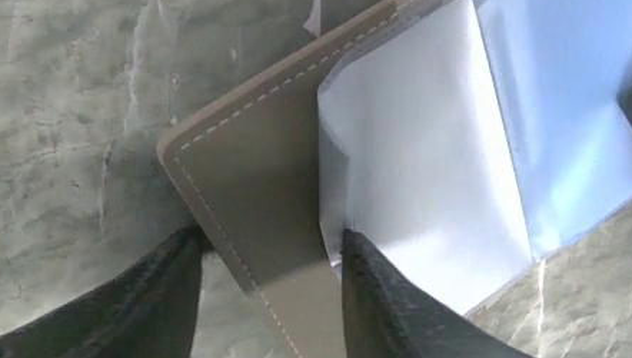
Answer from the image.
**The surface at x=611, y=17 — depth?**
The surface at x=611, y=17 sits 6.3 in from the camera.

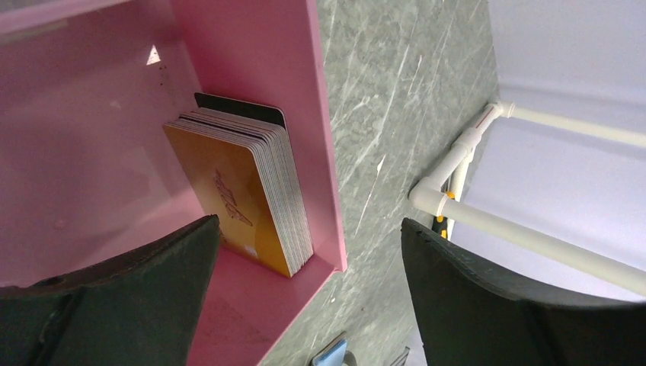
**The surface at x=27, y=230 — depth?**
The surface at x=27, y=230 sits 4.7 in from the camera.

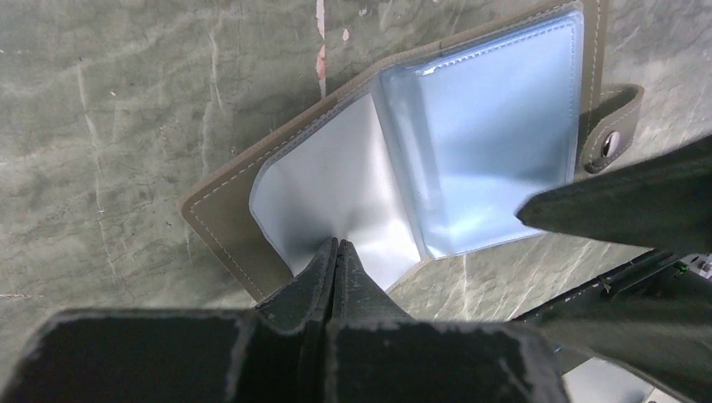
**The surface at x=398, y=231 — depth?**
The surface at x=398, y=231 sits 6.3 in from the camera.

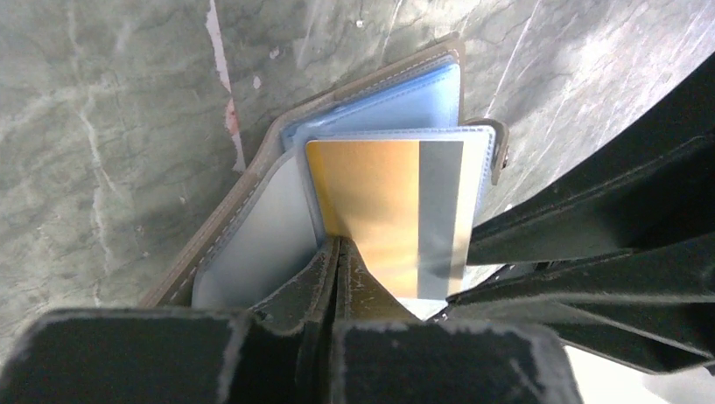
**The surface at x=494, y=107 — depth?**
The surface at x=494, y=107 sits 7.2 in from the camera.

